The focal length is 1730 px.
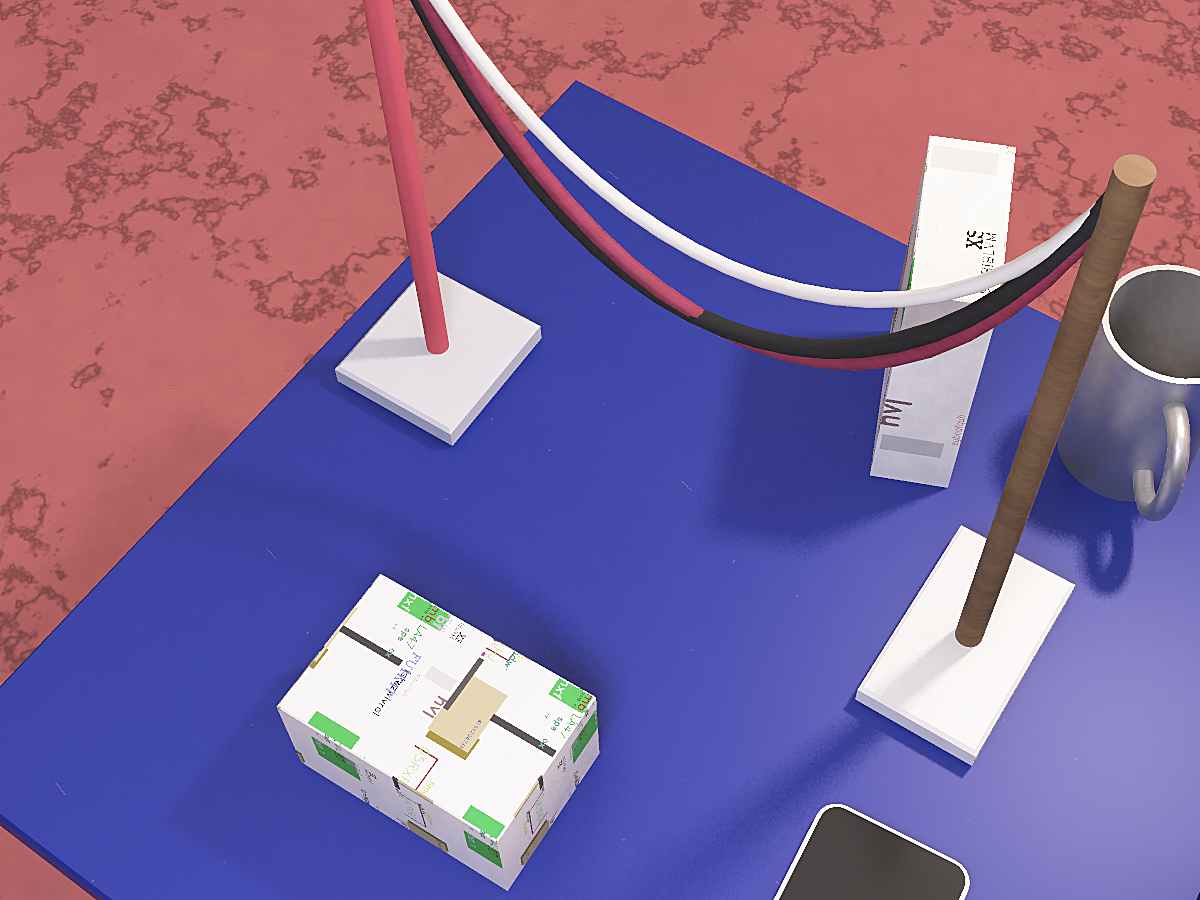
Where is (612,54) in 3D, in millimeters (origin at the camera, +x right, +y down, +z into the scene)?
(14, -431, 1883)

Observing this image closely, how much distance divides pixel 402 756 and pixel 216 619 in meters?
0.16

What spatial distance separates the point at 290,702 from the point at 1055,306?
112.6 centimetres

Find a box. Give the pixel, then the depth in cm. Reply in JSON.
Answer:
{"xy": [938, 256], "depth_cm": 76.8}

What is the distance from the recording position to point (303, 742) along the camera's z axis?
30.71 inches

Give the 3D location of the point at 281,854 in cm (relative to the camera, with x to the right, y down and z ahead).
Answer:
(-14.5, 18.5, 78.9)

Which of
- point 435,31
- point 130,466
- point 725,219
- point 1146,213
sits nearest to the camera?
point 435,31

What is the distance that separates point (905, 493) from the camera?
88.3 centimetres

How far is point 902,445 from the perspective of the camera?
859 millimetres

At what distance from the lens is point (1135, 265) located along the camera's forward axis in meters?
1.71

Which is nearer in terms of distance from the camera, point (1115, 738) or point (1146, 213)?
point (1115, 738)

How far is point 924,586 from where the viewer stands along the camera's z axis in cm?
83.9

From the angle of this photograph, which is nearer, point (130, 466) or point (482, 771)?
point (482, 771)

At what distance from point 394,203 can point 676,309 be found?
107.3 centimetres

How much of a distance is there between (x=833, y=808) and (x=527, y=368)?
29.1 centimetres

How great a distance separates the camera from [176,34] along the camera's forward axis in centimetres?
191.5

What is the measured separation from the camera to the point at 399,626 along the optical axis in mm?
776

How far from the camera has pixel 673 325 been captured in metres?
0.94
